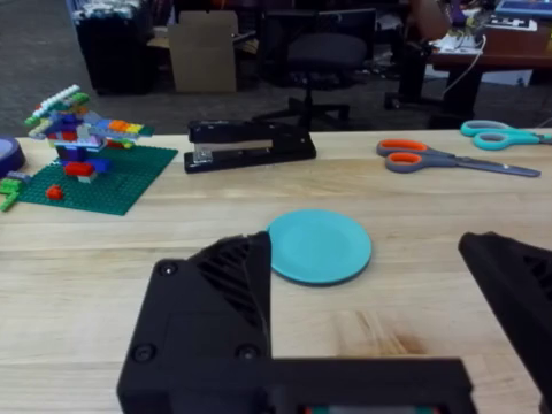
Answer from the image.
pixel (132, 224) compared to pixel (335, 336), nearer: Pixel (335, 336)
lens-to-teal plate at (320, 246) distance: 43.7 cm
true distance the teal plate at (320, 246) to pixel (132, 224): 21.4 cm
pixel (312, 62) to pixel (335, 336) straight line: 200.6 cm
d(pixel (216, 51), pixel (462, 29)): 203.6 cm
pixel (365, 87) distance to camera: 326.8 cm
